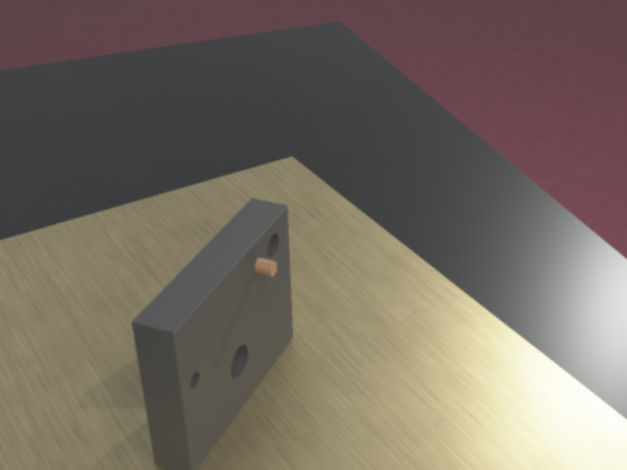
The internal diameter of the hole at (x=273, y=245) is 16 mm.
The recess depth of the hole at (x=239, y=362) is 6 mm.
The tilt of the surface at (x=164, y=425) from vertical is 0 deg.
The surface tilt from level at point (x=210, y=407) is 90 deg.
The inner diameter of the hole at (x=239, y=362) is 21 mm.
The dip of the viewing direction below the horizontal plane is 32 deg.
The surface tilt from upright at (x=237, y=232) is 90 deg.
